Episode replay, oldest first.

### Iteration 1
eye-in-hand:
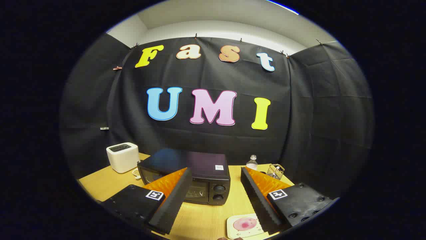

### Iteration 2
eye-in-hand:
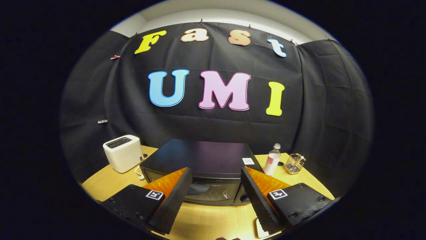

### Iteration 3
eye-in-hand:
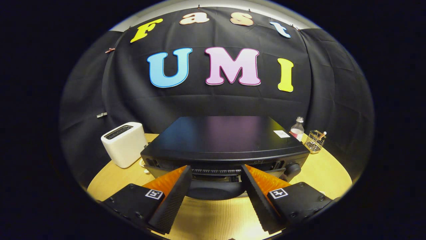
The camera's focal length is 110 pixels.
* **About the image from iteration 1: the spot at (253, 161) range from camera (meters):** 0.50
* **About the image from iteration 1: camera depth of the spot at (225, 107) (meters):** 0.85
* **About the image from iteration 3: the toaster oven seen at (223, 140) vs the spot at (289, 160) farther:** toaster oven seen at (223, 140)
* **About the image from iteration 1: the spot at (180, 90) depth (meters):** 0.82
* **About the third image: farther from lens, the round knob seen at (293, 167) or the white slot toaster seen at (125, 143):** white slot toaster
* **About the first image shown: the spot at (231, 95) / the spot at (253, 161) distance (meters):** 0.60
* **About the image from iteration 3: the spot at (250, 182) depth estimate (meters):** 0.10
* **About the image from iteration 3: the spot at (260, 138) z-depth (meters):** 0.21
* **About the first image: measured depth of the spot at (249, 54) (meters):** 0.85
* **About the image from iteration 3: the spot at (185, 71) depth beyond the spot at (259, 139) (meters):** 0.39
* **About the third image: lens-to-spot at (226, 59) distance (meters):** 0.57
